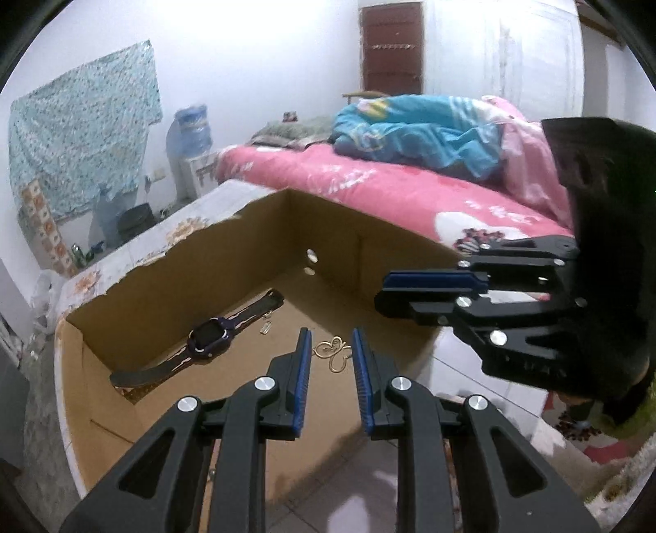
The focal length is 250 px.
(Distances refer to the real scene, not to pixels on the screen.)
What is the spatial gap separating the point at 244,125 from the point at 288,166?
1.543m

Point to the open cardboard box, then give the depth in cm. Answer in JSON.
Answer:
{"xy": [172, 282], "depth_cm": 19.9}

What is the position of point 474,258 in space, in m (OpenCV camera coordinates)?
(0.082, -0.010, 0.126)

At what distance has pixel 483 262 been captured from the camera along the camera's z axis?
11.9cm

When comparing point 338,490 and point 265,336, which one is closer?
point 338,490

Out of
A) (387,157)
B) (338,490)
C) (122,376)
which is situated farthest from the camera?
(387,157)

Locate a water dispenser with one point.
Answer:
(190, 143)

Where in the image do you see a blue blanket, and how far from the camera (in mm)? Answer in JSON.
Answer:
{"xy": [414, 127], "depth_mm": 511}

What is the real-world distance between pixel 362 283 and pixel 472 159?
1.516 ft

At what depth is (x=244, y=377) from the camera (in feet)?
0.669

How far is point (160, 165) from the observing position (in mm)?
1351

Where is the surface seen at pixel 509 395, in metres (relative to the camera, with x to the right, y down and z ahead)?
(0.166, 0.109, 0.171)

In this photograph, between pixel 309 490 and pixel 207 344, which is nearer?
pixel 309 490

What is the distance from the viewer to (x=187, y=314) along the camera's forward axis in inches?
8.77

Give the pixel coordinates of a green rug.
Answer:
(632,468)

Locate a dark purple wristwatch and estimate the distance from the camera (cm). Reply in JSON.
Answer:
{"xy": [209, 340], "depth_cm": 22.0}

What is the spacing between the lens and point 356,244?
0.753 feet

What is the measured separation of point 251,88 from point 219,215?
1.723 metres

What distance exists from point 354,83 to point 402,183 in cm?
251.7

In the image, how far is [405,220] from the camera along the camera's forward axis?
1.180ft

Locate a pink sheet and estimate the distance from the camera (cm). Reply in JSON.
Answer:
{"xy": [390, 184], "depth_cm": 44.3}

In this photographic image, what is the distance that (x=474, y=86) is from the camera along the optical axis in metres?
1.493

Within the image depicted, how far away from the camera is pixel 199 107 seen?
1206 mm
